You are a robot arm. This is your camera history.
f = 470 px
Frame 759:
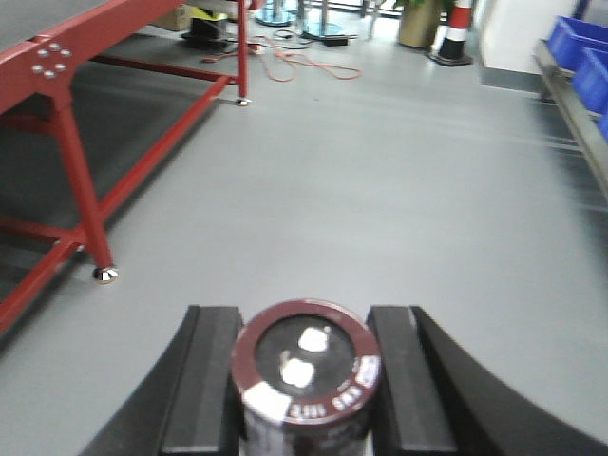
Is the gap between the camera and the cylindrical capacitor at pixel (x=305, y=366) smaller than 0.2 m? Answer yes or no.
yes
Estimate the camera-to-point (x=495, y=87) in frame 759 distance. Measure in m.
3.0 m
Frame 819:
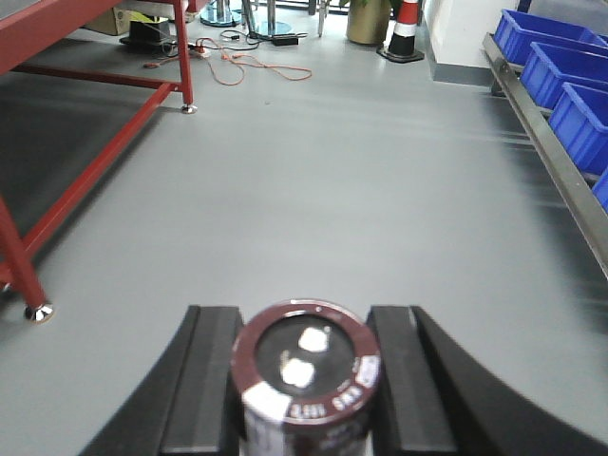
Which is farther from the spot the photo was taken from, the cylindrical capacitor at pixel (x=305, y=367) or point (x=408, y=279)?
point (x=408, y=279)
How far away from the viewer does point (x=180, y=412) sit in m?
0.1 m
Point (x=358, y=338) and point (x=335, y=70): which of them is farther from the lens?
point (x=335, y=70)
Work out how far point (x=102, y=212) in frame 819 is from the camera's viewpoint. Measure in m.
1.8 m
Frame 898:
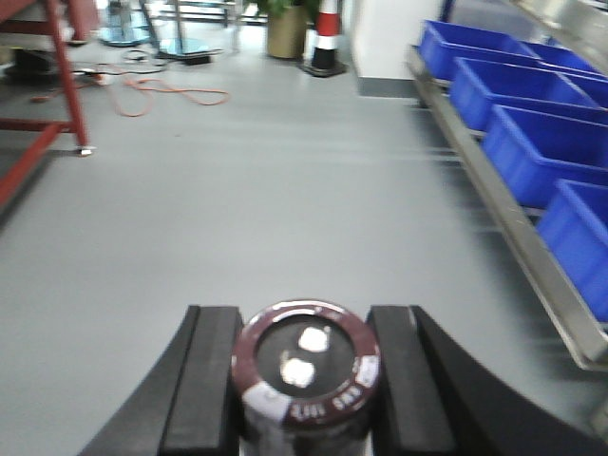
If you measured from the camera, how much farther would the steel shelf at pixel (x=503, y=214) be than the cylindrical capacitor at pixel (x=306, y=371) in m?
1.3 m
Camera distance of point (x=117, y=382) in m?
1.2 m
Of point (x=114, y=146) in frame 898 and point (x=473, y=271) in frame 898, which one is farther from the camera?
point (x=114, y=146) in frame 898
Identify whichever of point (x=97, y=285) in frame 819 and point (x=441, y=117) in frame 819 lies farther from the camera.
point (x=441, y=117) in frame 819
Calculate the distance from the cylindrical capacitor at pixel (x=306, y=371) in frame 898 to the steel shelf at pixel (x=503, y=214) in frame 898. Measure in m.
1.4 m
